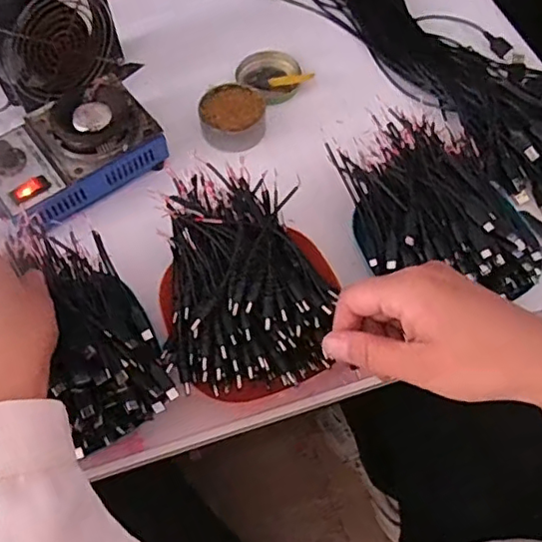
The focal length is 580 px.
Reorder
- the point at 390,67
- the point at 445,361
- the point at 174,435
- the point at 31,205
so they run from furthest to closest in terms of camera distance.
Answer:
1. the point at 390,67
2. the point at 31,205
3. the point at 174,435
4. the point at 445,361

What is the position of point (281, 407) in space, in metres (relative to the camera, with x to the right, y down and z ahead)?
(0.009, 0.107, 0.454)

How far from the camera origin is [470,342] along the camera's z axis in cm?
30.7

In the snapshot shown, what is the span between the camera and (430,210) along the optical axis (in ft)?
1.449

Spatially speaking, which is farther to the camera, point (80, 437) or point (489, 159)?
point (489, 159)

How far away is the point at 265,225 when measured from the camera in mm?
430

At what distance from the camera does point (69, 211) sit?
1.587 feet

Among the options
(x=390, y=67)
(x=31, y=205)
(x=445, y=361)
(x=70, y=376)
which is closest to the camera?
(x=445, y=361)

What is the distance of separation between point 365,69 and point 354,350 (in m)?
0.376

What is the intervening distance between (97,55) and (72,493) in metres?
0.433

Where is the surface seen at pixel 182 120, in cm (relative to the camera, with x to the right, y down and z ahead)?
(-8.9, -15.1, 58.2)

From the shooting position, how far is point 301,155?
1.836ft

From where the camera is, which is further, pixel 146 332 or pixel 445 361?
pixel 146 332

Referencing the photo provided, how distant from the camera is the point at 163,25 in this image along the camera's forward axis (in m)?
0.643

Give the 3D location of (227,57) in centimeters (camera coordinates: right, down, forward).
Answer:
(-4.7, -23.0, 62.6)

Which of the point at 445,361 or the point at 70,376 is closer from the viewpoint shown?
the point at 445,361

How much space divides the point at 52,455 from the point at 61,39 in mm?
406

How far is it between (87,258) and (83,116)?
13.6 centimetres

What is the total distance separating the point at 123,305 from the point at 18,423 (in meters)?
0.161

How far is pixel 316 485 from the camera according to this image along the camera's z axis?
0.910 meters

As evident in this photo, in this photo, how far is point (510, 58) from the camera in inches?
23.66

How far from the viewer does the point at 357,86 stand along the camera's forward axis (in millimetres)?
597

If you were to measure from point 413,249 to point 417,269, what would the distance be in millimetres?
121
